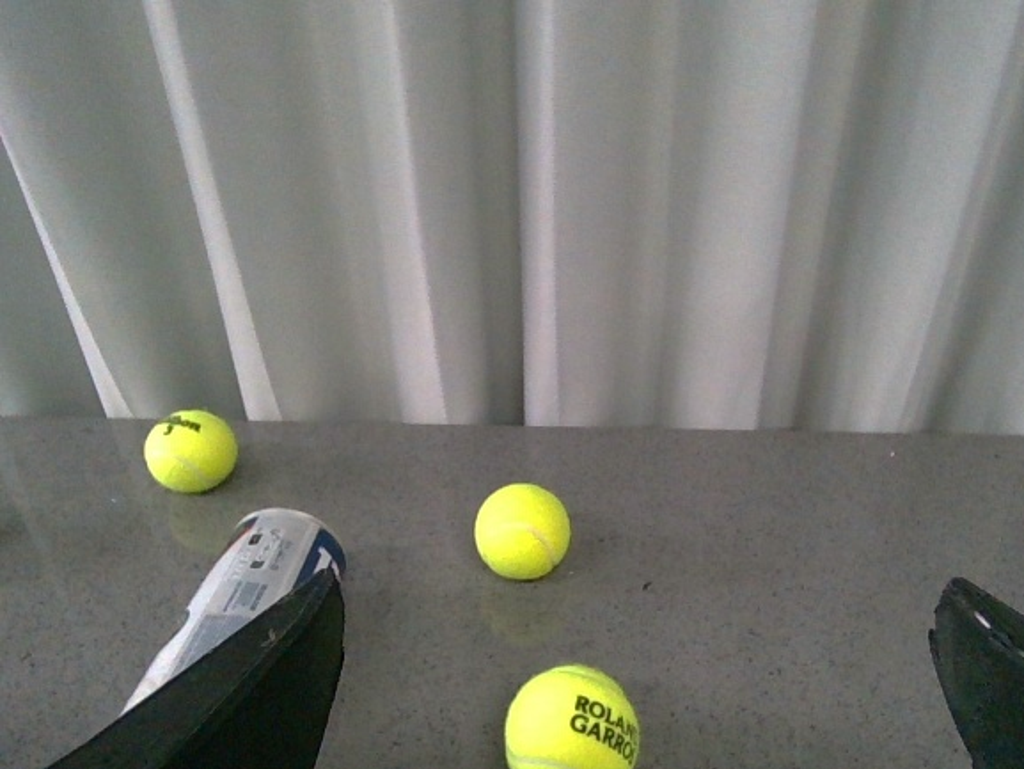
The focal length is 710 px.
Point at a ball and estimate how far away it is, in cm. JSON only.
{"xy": [570, 723], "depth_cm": 33.6}
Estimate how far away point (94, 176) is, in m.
0.60
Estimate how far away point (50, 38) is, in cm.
54.3
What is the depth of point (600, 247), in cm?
62.6
